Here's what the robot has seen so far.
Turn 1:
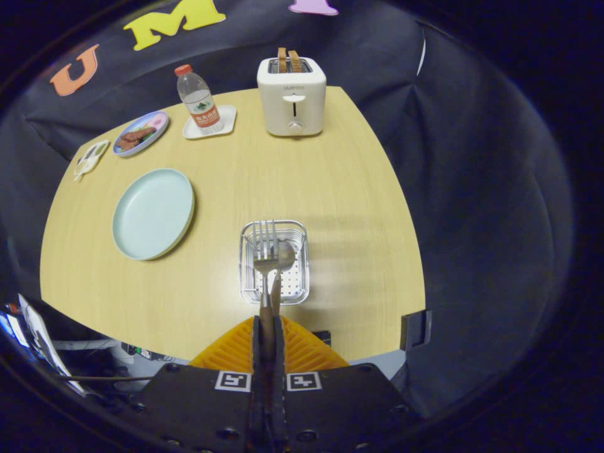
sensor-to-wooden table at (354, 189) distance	15 inches.
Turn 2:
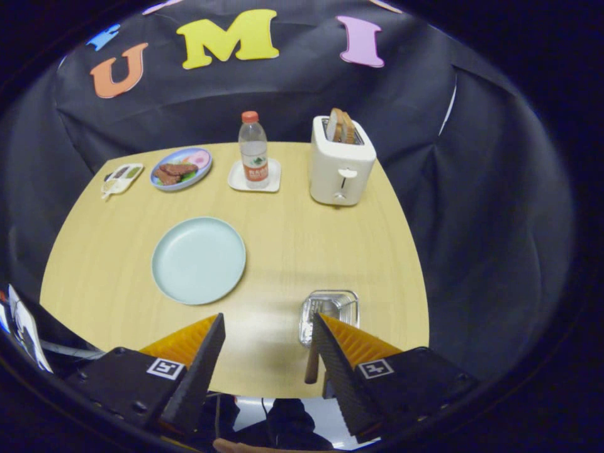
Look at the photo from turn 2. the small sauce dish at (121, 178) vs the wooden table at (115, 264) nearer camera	The wooden table.
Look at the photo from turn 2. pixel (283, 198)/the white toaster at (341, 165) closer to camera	The white toaster at (341, 165).
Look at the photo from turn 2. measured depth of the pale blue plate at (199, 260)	15 inches.
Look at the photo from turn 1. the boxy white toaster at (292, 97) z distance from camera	11 inches.
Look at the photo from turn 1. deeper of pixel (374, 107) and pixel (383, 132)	Pixel (383, 132).
